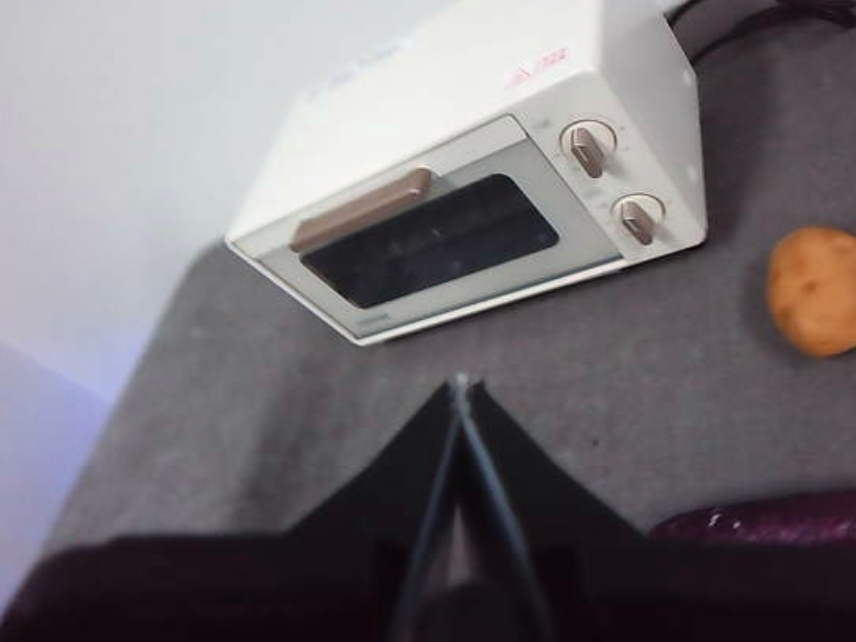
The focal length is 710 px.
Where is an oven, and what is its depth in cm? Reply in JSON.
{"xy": [478, 175], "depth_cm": 51.4}
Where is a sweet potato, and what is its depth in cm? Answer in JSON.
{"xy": [826, 294], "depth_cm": 42.1}
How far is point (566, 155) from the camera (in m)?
0.484
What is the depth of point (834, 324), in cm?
41.5
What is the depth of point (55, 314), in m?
1.426
